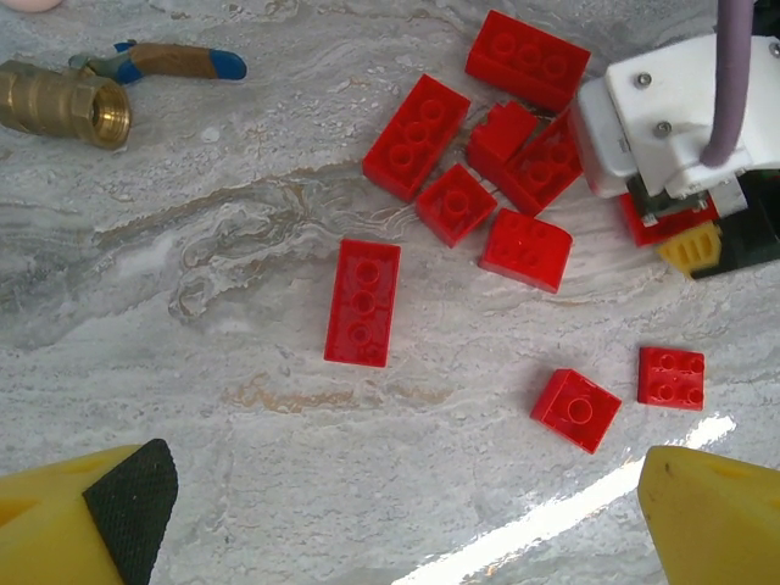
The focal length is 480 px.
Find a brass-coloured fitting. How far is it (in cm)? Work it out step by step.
Location: (44, 102)
Edge pixels: (57, 135), (70, 69)
Size in the image = √((70 - 57)² + (135 - 69)²) = 67 px
Physical size ≈ 3.6 cm
Depth = focal length × physical size / size in the image = 480 × 3.6 / 67 = 25.8 cm
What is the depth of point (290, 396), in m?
0.262
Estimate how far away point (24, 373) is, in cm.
26.0
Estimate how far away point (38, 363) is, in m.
0.261
